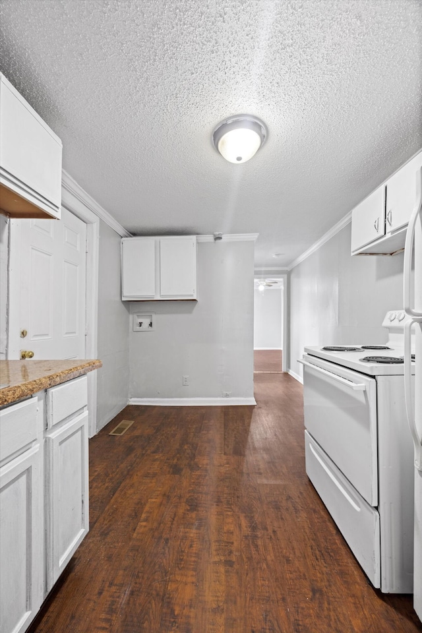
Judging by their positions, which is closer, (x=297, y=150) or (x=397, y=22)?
(x=397, y=22)

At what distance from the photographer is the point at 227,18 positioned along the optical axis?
1173mm

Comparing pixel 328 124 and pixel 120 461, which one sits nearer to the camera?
pixel 328 124

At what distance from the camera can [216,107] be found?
1712 millimetres

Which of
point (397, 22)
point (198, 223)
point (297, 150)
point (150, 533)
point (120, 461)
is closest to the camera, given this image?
point (397, 22)

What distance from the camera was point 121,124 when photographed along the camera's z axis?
186 cm

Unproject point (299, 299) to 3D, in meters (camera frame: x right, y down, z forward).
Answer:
(1.71, -0.32, 5.93)

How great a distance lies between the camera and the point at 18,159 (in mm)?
1362

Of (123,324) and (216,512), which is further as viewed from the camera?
(123,324)

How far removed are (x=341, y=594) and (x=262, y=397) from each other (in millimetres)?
3449

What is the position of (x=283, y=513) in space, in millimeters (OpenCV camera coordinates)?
(443, 1196, 1868)

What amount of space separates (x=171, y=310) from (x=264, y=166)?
248cm

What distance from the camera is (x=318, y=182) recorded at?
2.66 metres

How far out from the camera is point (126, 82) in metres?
1.52

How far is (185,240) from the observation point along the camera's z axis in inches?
159

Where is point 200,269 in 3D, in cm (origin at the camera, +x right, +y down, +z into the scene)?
(-15, -67, 434)

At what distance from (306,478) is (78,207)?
2.96m

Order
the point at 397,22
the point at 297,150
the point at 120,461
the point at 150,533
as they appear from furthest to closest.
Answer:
1. the point at 120,461
2. the point at 297,150
3. the point at 150,533
4. the point at 397,22

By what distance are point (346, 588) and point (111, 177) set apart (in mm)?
2986

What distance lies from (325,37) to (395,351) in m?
1.67

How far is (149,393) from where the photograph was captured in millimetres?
4355

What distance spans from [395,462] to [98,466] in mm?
2141

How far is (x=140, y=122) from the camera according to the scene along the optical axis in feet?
6.01
